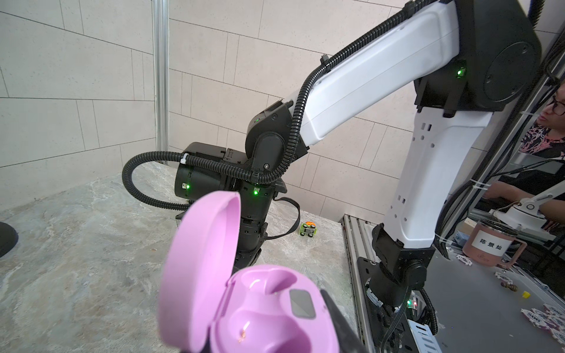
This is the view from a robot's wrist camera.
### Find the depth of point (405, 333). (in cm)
~34.8 cm

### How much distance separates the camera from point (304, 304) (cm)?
~7.4 cm

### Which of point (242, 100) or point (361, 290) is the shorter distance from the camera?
point (361, 290)

